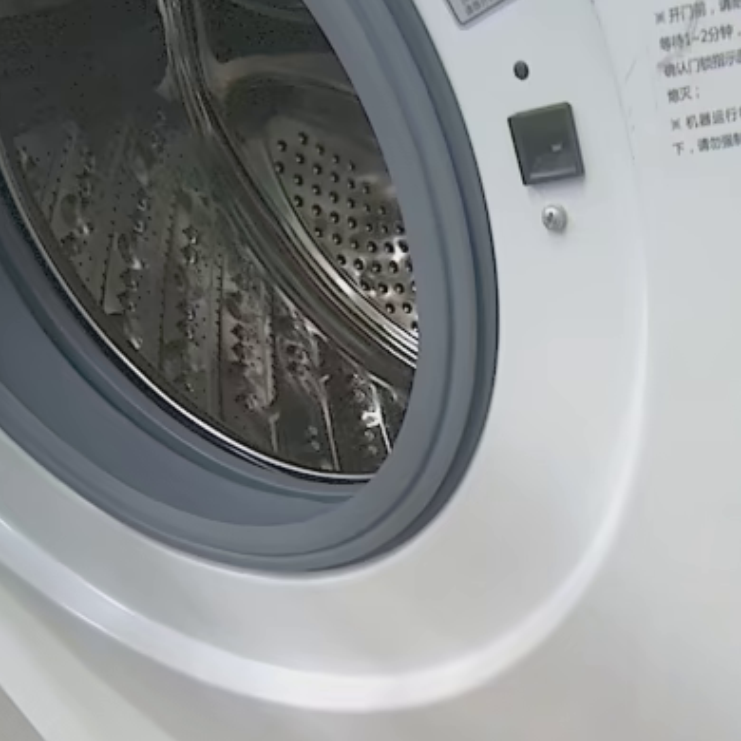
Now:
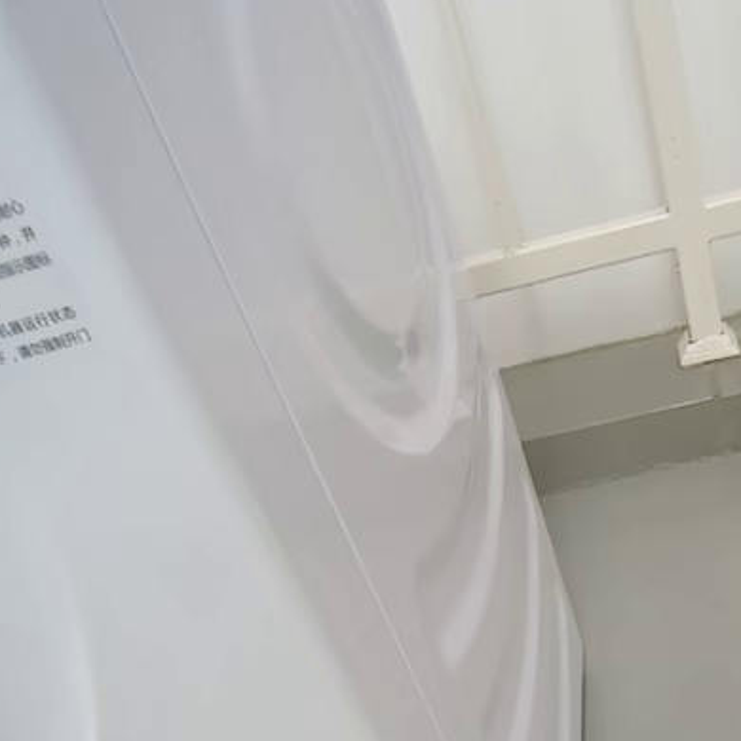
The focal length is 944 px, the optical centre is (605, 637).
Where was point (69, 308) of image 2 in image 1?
out of view
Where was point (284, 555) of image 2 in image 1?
out of view
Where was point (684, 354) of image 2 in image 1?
out of view
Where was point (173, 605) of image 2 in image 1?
out of view
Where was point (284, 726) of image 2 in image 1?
out of view
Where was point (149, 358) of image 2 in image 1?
out of view
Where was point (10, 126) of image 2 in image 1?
out of view
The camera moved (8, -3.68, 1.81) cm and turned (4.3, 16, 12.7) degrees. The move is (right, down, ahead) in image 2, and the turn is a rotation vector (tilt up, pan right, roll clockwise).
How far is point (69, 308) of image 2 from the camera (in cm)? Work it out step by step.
Match in image 1: out of view, so can't triangulate
Depth ≈ 24.3 cm
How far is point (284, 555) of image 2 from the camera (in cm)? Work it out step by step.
Match in image 1: out of view, so can't triangulate
Depth ≈ 29.5 cm
